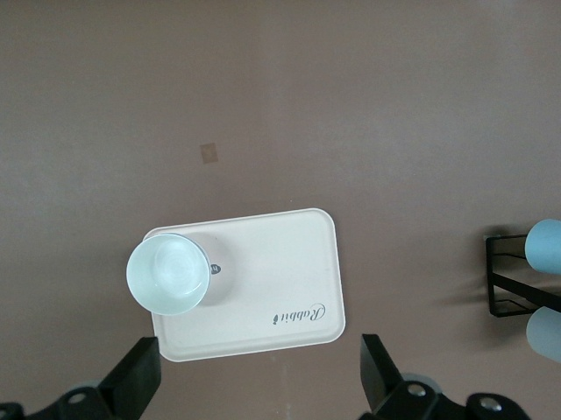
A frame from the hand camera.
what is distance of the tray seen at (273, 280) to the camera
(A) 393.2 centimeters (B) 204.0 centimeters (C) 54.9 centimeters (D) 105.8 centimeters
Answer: (C) 54.9 centimeters
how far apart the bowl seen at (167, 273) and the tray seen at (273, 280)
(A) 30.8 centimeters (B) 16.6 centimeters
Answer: (B) 16.6 centimeters
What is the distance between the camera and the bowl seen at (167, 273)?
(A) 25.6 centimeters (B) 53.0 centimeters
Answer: (B) 53.0 centimeters
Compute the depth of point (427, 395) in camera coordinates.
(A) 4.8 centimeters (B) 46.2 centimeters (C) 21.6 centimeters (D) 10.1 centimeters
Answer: (D) 10.1 centimeters
